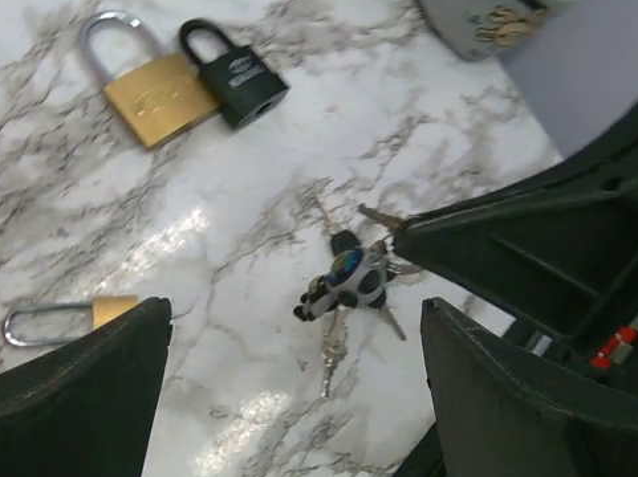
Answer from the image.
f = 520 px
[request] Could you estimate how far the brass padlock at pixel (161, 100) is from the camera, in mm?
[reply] 361 millimetres.
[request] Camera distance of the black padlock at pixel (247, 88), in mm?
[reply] 386 millimetres.
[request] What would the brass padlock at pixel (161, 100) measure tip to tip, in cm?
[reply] 11 centimetres.
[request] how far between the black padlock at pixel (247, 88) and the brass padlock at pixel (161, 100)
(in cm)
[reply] 6 centimetres.
